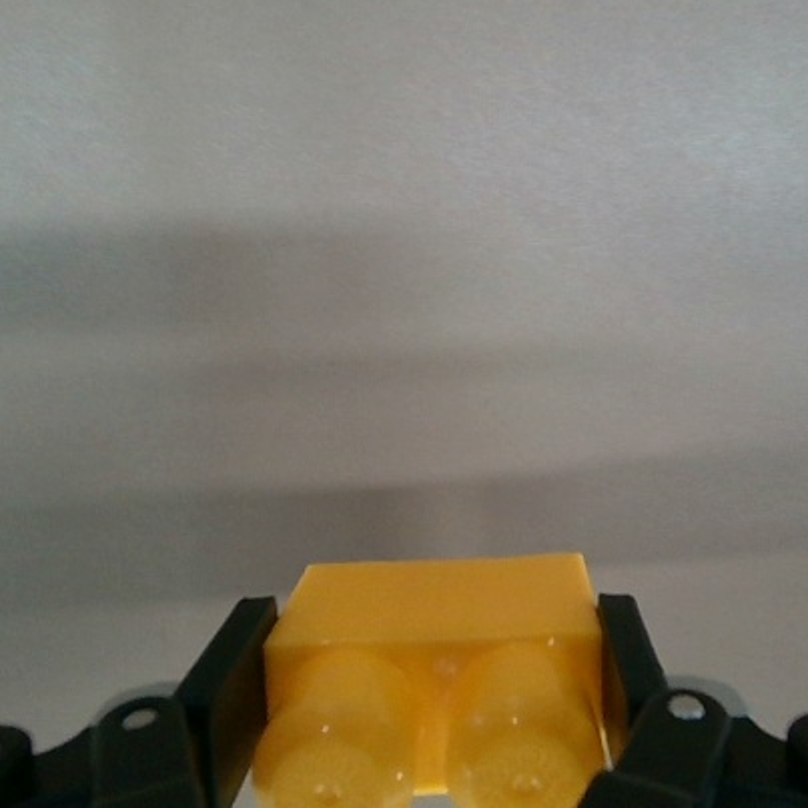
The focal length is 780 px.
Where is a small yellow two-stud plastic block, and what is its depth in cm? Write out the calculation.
Location: (426, 676)
Edge pixels: (267, 680), (600, 680)
Apparent size = 600 - 267 = 333 px
Actual size ~ 6.1 cm
Distance = focal length * actual size / apparent size = 780 * 6.1 / 333 = 14.3 cm
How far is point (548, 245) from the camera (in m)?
0.24
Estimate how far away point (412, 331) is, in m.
0.24
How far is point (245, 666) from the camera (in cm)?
13.6
